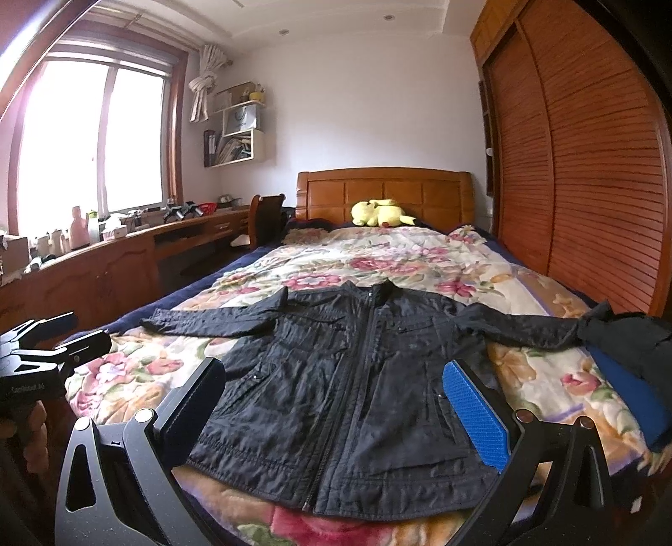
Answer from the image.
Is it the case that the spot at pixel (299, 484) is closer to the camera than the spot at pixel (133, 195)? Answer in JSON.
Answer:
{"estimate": true}
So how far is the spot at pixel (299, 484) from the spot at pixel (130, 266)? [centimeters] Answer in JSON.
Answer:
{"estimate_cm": 132.0}
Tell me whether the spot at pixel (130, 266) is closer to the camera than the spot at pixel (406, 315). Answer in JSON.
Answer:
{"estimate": false}
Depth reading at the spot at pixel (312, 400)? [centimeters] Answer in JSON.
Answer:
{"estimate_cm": 35.2}
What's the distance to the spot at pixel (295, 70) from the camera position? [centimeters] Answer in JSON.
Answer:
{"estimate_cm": 177.3}
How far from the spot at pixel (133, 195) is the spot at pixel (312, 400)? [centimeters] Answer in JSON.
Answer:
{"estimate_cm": 194.2}
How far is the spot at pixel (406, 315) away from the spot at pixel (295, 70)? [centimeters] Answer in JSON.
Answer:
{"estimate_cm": 238.5}
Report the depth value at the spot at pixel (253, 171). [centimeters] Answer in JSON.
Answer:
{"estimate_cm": 216.3}
